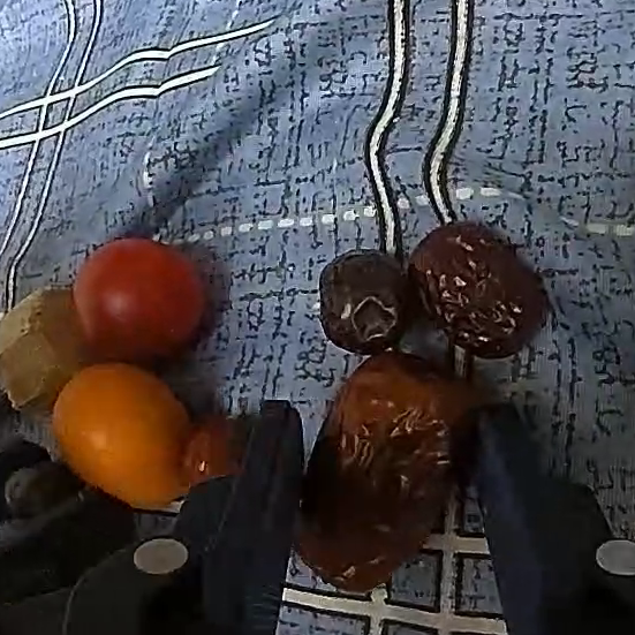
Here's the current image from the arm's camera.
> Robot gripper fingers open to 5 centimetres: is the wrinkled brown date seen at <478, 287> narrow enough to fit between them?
yep
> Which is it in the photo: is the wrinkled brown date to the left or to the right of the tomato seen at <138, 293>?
right
